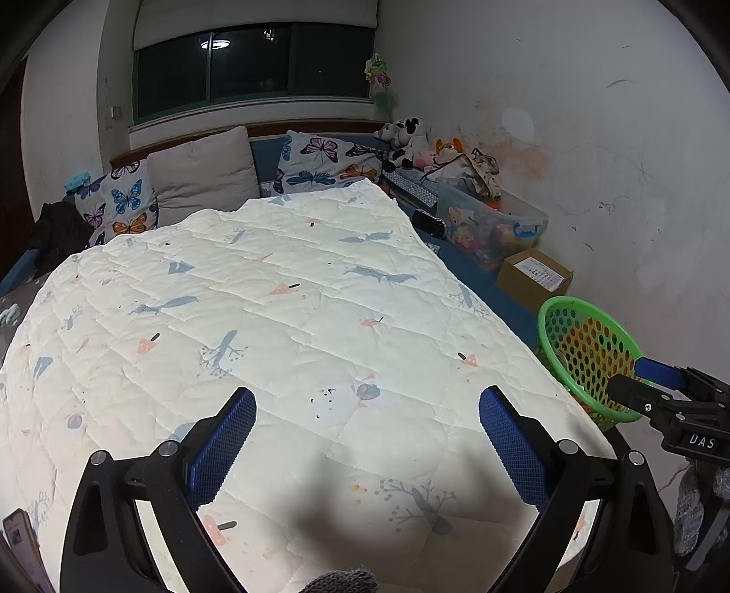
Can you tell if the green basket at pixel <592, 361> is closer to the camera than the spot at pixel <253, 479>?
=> no
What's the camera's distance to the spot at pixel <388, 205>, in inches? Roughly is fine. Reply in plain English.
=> Along the camera's viewing axis, the spot at pixel <388, 205> is 21 inches out.
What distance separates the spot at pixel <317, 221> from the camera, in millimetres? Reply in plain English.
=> Along the camera's viewing axis, the spot at pixel <317, 221> is 494 millimetres out.
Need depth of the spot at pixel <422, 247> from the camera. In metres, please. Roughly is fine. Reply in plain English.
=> Along the camera's viewing axis, the spot at pixel <422, 247> is 0.44 metres out.
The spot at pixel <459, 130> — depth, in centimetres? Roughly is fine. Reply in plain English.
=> In camera coordinates, the spot at pixel <459, 130> has a depth of 128 centimetres.
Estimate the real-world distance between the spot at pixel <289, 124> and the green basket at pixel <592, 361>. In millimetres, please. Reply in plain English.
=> The distance separating the spot at pixel <289, 124> and the green basket at pixel <592, 361> is roughly 1981 millimetres.
